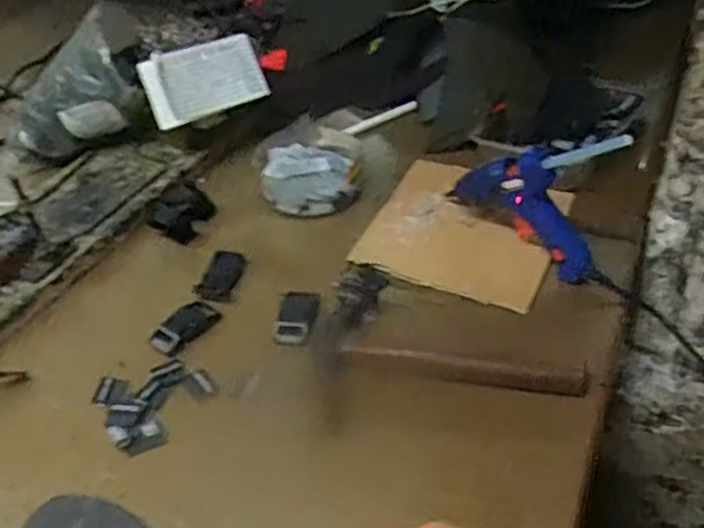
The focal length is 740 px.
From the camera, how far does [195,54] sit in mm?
690

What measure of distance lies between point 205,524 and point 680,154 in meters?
0.428

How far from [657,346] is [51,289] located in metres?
0.513

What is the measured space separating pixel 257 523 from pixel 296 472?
43 millimetres

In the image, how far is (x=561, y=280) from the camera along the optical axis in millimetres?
581

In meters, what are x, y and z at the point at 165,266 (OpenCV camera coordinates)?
(-0.155, 0.002, 0.628)

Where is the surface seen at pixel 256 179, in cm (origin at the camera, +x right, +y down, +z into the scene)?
(-8.5, -7.5, 66.8)

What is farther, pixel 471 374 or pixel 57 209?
pixel 57 209

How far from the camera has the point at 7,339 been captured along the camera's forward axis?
0.561 meters

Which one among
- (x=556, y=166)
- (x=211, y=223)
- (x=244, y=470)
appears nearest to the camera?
(x=244, y=470)

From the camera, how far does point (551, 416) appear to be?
49.9 centimetres

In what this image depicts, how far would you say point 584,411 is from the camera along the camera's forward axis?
0.496 m

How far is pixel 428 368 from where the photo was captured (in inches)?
20.28

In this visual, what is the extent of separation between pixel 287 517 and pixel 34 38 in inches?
43.02

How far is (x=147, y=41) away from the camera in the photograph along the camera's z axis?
711 mm

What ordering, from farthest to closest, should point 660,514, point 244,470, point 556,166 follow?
point 660,514
point 556,166
point 244,470

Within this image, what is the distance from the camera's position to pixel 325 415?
507 mm

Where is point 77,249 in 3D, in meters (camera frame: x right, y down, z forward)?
(-0.228, -0.012, 0.628)

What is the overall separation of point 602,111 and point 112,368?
0.524 m

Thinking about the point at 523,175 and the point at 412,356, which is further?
the point at 523,175

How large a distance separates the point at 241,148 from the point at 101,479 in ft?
1.220

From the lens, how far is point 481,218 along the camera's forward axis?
0.649 m

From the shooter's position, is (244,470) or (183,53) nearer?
(244,470)
